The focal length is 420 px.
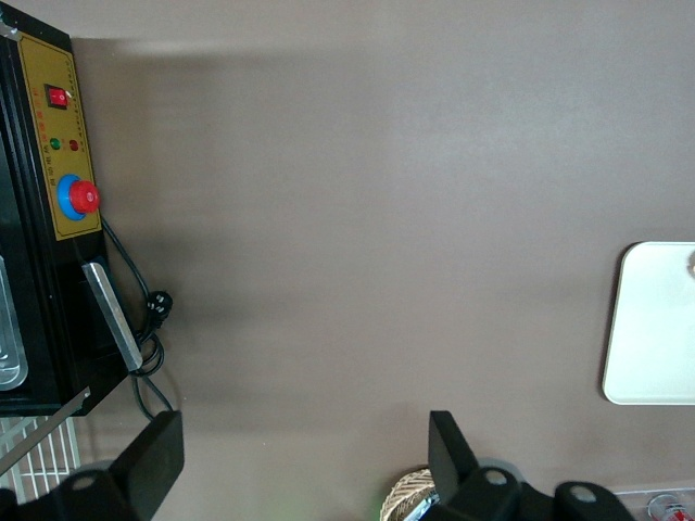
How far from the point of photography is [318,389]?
65.7 cm

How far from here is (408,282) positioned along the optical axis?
0.619m

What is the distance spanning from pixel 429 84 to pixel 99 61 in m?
0.435

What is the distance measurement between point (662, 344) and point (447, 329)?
0.330 m

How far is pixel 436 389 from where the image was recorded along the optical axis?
0.660m

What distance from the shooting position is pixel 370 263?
611 millimetres

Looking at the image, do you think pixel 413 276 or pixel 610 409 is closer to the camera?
pixel 413 276

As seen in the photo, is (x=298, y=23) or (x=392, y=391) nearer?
(x=298, y=23)

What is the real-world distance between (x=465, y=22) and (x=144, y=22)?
41.3 centimetres

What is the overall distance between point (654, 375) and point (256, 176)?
67.2 cm

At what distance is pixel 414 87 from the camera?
55.8 centimetres

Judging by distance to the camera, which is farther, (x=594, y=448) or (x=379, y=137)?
(x=594, y=448)

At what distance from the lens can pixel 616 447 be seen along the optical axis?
68.5 centimetres

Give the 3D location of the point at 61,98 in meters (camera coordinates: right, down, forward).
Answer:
(-0.345, -0.201, 0.499)

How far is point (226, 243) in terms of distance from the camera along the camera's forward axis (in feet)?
1.979

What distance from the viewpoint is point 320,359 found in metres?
0.646

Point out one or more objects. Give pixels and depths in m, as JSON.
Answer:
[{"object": "cream tray", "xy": [649, 327], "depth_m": 0.631}]

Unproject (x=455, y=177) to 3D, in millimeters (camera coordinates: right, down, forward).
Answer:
(145, -123, 583)
